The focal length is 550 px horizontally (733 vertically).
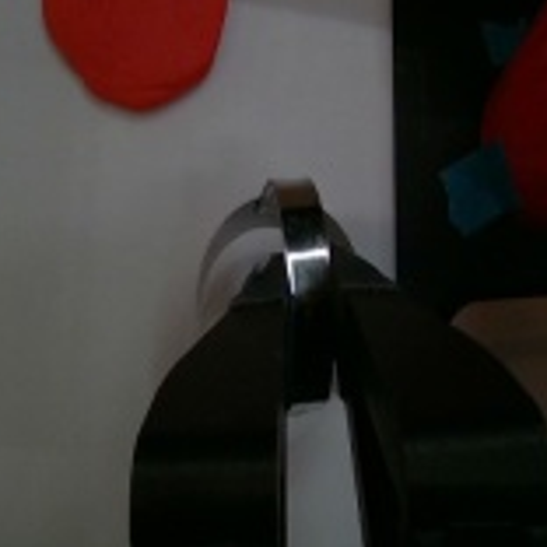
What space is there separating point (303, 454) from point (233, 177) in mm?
90

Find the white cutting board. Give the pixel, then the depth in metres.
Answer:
(8, 257), 0.220 metres

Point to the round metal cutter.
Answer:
(285, 240)

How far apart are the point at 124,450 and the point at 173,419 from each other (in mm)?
151

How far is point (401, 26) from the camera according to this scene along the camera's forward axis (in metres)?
0.244

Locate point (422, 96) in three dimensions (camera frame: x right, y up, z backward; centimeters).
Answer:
(6.7, 6.0, -24.1)

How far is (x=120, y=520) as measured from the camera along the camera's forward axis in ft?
0.713

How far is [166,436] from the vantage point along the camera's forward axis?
7.6 centimetres

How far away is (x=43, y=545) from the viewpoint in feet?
0.700

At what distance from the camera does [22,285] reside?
0.219 metres

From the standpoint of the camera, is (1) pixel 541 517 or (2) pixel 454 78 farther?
(2) pixel 454 78

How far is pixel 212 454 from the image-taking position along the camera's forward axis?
0.074 meters

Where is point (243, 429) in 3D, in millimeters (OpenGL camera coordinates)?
(-4, -16, -76)

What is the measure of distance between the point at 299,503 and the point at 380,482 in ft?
0.385

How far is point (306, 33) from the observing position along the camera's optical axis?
9.45 inches

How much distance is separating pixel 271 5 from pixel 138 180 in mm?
83

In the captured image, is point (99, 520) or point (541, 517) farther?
point (99, 520)

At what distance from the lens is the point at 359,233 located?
23.2 centimetres
